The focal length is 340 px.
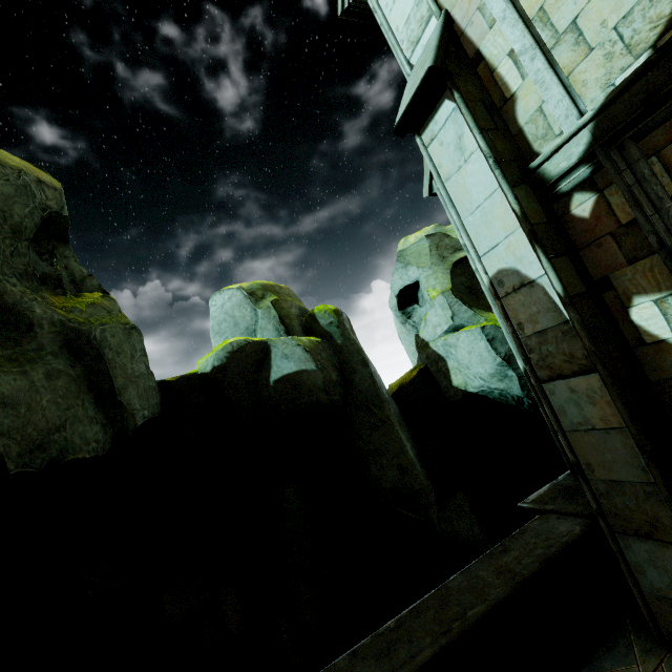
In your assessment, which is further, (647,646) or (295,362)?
(295,362)

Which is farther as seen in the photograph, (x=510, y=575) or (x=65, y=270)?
(x=65, y=270)

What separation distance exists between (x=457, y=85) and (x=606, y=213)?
7.30 ft

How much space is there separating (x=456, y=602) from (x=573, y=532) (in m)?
1.68

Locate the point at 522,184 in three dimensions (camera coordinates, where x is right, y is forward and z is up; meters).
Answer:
(2.07, 3.74, 1.69)

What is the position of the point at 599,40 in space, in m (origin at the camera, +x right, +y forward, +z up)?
(2.44, 3.12, 2.75)

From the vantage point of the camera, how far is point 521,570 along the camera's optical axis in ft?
12.0

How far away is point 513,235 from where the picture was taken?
3.75 metres

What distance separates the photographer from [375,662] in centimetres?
313

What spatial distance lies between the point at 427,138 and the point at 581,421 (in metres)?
3.92

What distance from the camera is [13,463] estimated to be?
3168mm

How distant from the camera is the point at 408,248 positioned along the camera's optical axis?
921 cm

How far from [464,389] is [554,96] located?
5.17m

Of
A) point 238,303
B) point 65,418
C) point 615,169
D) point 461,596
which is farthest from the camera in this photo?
point 238,303

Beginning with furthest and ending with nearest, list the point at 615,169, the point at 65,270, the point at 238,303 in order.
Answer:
the point at 238,303, the point at 65,270, the point at 615,169

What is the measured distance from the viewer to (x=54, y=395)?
378cm

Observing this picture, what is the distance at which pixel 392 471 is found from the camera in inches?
243

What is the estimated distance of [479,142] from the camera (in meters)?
3.82

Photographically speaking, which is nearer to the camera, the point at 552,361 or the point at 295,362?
the point at 552,361

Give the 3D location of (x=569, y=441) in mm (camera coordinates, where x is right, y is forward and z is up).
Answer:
(2590, 3725, -1170)

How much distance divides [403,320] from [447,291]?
7.14ft

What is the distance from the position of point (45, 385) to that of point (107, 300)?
1.98m

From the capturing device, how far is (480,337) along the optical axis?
6.86 m
